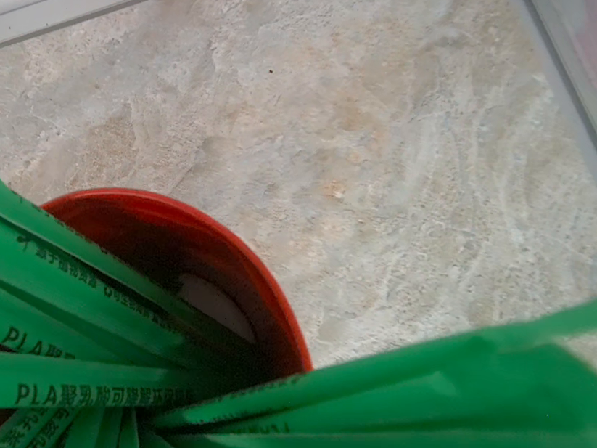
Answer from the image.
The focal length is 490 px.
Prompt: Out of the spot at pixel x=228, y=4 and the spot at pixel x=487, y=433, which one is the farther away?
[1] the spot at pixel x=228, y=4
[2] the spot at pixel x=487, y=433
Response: [1]

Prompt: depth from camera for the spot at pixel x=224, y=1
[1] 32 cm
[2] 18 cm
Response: [1]

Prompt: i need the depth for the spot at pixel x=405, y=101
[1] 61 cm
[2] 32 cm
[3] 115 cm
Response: [2]

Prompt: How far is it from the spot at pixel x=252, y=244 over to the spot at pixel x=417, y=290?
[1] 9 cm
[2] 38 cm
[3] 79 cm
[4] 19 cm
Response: [1]

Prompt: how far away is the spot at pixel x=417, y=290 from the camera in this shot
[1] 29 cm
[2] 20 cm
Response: [1]

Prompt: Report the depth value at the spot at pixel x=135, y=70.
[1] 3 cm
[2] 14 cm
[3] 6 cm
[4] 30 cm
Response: [4]

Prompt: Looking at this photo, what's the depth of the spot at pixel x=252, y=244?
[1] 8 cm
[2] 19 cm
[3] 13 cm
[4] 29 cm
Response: [4]

